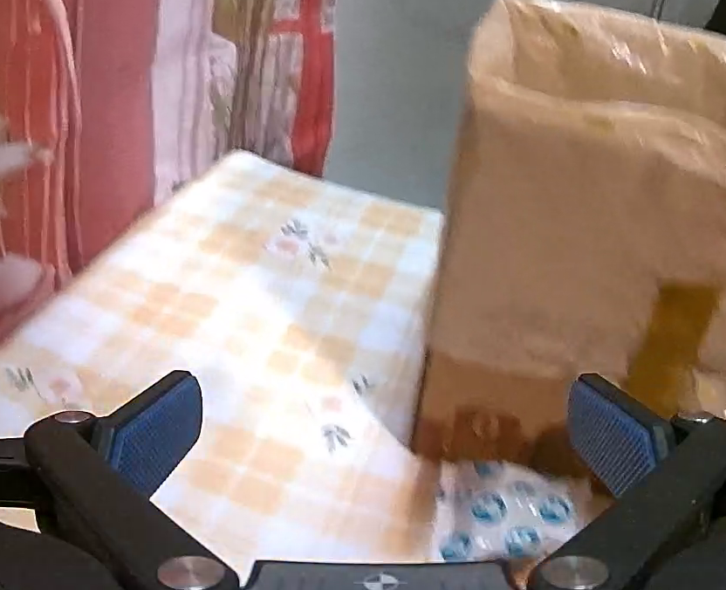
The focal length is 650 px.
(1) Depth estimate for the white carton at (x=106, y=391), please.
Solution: I don't see a white carton.
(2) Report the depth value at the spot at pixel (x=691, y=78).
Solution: 37.1 centimeters, roughly.
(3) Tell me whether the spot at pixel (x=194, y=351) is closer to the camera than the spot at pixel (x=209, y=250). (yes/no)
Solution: Yes
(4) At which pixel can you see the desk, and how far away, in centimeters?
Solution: (x=241, y=299), 46.2 centimeters
